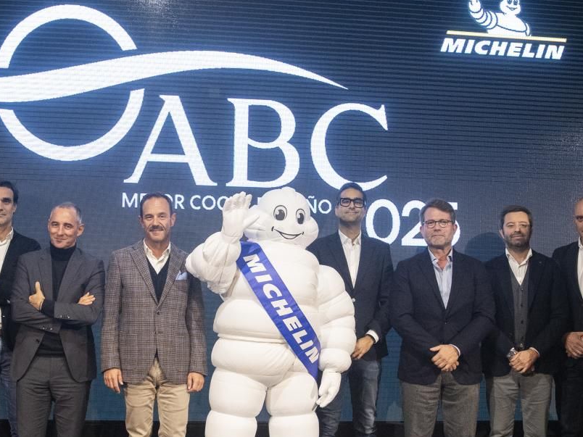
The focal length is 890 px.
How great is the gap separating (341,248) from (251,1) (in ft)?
5.86

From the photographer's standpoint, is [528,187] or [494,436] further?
[528,187]

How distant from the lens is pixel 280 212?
4.55 meters

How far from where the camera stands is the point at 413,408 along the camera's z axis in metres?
4.89

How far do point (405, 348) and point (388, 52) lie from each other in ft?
6.87

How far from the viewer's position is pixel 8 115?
5370mm

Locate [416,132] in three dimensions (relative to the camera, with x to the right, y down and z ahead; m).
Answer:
(0.81, -0.56, 5.99)

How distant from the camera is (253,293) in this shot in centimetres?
440

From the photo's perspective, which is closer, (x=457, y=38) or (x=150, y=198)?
(x=150, y=198)

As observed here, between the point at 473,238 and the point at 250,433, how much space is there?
229 cm

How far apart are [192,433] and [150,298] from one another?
117cm

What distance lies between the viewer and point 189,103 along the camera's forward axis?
5.62m

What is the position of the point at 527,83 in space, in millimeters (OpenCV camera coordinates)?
(1577, -909, 6223)

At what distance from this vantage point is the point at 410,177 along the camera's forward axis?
19.5ft

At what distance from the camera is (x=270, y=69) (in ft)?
18.9

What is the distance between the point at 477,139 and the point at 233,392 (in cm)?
267

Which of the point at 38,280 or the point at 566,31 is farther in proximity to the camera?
the point at 566,31

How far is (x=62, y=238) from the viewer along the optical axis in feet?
14.7

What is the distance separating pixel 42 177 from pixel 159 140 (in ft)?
2.52

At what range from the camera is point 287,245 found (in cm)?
453

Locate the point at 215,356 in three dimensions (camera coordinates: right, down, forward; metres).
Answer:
(-0.38, 0.69, 4.45)
